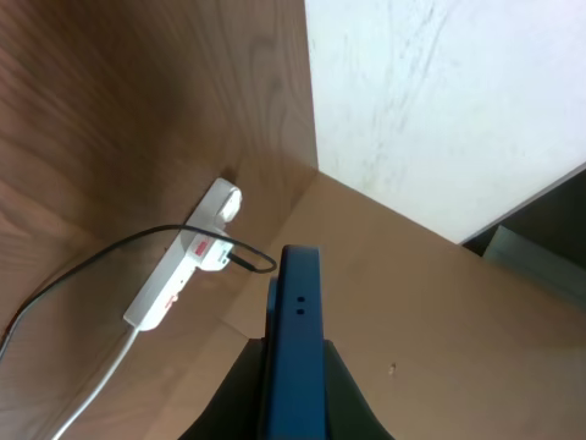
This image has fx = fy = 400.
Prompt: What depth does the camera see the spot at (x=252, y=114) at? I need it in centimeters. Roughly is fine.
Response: 49 centimeters

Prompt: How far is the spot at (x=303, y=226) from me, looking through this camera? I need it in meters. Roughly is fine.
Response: 0.91 meters

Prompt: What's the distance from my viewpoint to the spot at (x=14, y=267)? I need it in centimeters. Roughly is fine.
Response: 28 centimeters

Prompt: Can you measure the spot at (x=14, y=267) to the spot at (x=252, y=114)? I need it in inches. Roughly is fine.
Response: 12 inches

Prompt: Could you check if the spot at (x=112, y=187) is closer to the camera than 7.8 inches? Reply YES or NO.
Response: NO

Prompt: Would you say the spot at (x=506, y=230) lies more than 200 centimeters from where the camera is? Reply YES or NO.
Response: NO

